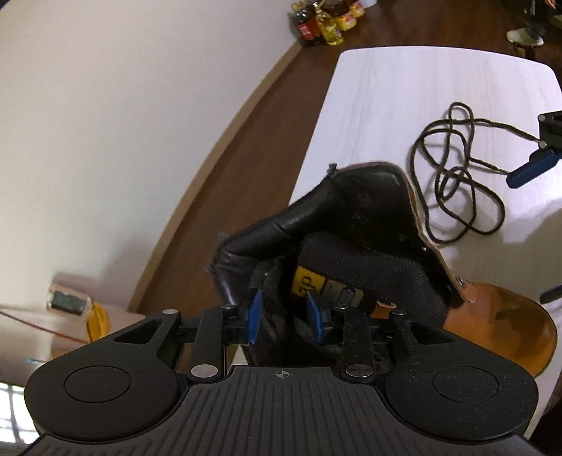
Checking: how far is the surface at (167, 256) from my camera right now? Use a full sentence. In camera coordinates, the surface at (167, 256) has a depth of 1.54 m.
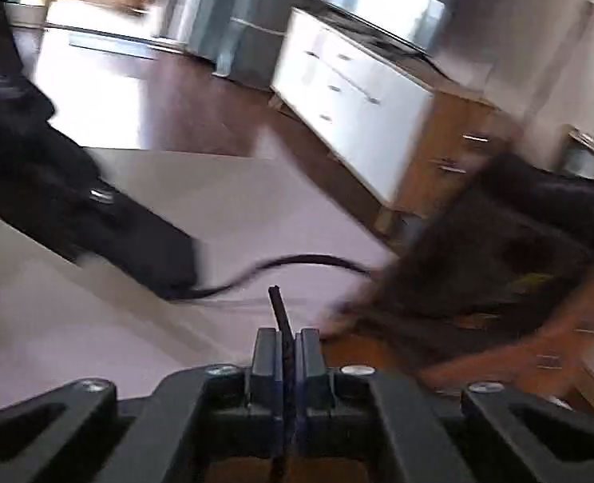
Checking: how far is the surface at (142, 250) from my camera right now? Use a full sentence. In camera coordinates, the surface at (142, 250) has a depth of 0.20 m.
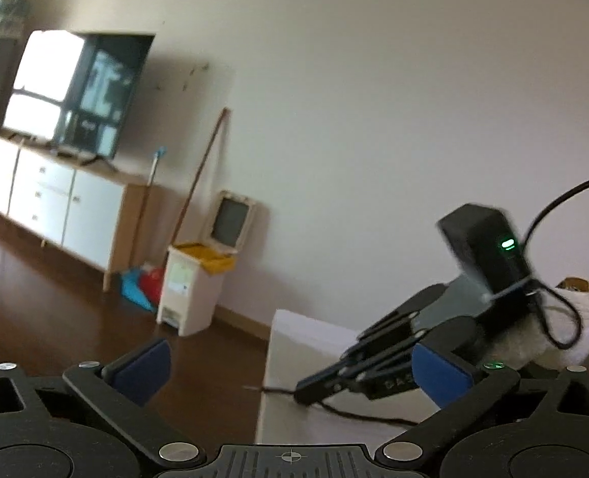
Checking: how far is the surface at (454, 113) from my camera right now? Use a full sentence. In camera coordinates, the surface at (454, 113) has a depth of 1.58 m.
